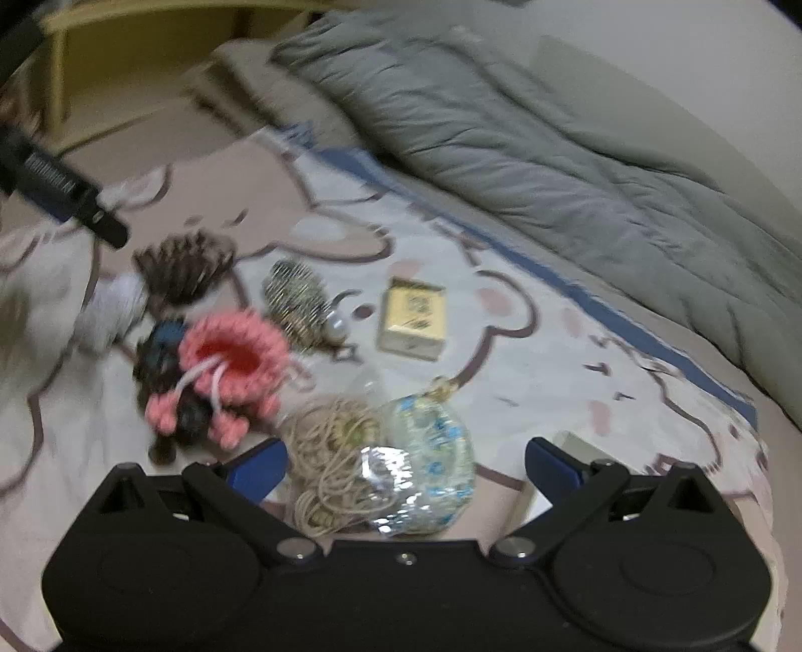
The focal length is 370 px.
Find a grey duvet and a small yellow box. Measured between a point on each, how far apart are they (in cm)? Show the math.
Grey duvet: pixel (527, 131), depth ≈ 65.0 cm
Small yellow box: pixel (414, 319), depth ≈ 31.9 cm
Gap across the image ≈ 48.8 cm
Depth gap = 65.0 − 31.9 = 33.1 cm
Distance = √(gap across the image² + depth gap²) = √(48.8² + 33.1²) = 59.0 cm
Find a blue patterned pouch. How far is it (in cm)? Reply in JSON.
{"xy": [434, 452], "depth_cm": 23.2}
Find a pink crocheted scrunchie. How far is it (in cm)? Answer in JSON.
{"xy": [231, 356], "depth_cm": 18.8}
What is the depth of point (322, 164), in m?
0.499
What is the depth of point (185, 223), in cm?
37.3
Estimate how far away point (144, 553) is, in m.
0.044
